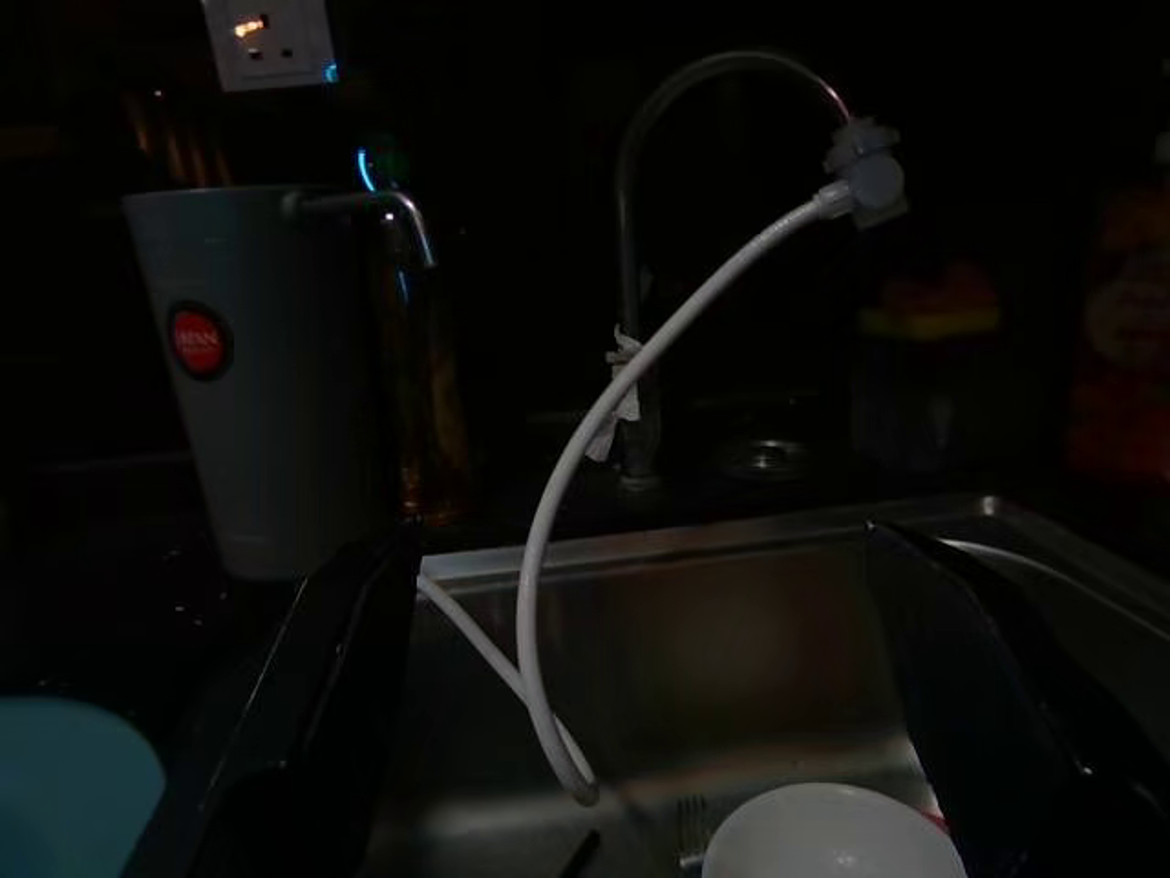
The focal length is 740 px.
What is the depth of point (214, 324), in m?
0.417
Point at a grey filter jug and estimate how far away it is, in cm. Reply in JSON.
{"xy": [253, 288], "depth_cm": 41.5}
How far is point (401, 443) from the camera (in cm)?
51.2
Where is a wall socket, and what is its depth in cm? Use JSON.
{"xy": [275, 44], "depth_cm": 50.8}
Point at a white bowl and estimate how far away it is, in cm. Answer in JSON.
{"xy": [801, 831], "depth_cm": 47.7}
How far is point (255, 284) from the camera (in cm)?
41.5
